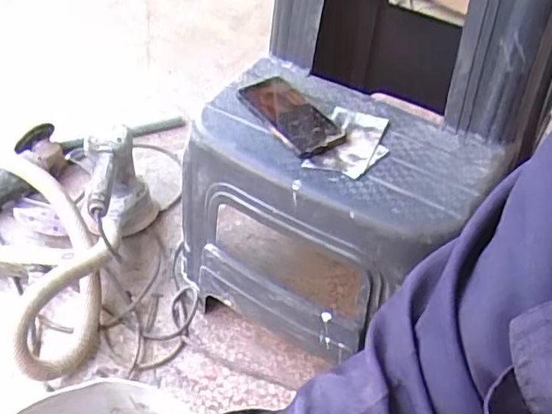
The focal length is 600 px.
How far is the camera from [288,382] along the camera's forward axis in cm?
90.8

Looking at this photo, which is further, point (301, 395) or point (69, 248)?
point (69, 248)

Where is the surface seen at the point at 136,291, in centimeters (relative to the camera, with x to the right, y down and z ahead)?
(-23.8, 14.3, 102.1)

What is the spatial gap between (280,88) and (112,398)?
46.6cm

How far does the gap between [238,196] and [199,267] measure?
0.187 m

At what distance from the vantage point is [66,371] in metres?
0.886

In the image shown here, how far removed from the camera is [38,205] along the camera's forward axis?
3.775 feet

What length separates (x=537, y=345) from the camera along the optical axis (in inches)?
10.25

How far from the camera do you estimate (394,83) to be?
1.381 metres

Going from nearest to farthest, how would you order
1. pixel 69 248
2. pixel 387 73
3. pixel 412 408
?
pixel 412 408 < pixel 69 248 < pixel 387 73

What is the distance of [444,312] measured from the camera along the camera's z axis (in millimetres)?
339

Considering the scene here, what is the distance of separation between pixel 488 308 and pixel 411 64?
1.122 metres

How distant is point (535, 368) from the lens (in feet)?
0.847

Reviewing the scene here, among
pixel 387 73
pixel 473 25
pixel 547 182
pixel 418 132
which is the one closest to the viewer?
pixel 547 182

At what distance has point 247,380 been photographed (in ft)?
2.982

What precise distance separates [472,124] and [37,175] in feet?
2.461

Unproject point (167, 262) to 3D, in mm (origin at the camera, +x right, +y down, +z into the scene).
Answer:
(-192, 98, 1064)

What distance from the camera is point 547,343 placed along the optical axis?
0.259m

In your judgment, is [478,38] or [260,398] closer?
[478,38]

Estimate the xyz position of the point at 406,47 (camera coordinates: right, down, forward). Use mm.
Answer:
(276, -338, 1268)

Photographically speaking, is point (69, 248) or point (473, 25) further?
point (69, 248)

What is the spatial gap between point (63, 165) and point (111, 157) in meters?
0.233

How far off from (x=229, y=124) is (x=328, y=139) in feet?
0.461
